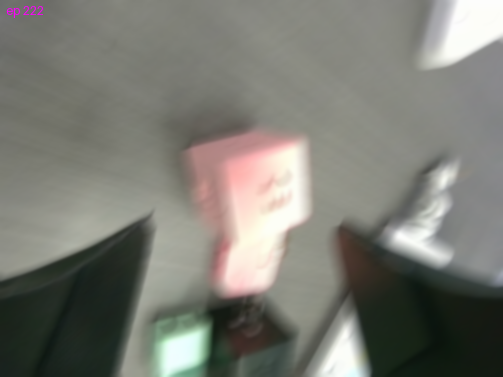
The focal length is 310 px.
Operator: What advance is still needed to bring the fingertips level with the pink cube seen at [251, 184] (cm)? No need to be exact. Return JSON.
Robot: {"value_cm": 4}
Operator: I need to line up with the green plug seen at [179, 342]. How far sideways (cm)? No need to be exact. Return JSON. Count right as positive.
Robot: {"right_cm": -5}
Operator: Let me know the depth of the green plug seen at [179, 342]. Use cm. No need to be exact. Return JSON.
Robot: {"value_cm": 23}
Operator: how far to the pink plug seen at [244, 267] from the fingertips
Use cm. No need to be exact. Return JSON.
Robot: {"value_cm": 11}
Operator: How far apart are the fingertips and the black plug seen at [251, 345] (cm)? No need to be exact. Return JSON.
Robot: {"value_cm": 13}
